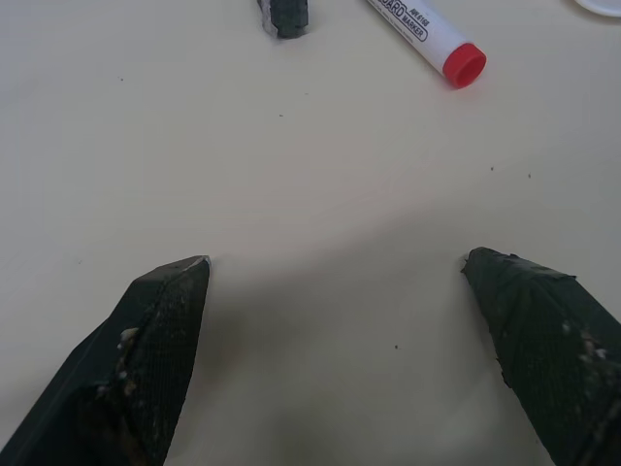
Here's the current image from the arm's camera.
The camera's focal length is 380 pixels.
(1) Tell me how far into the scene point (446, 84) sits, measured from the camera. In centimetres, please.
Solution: 13.0 centimetres.
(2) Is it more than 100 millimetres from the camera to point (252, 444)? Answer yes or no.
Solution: No.
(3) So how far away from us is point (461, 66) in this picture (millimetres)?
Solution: 118 millimetres.
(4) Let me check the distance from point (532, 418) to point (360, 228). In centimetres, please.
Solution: 5.8 centimetres.
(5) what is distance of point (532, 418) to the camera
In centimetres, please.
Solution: 7.2 centimetres.
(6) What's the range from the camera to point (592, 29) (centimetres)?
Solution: 13.9 centimetres.
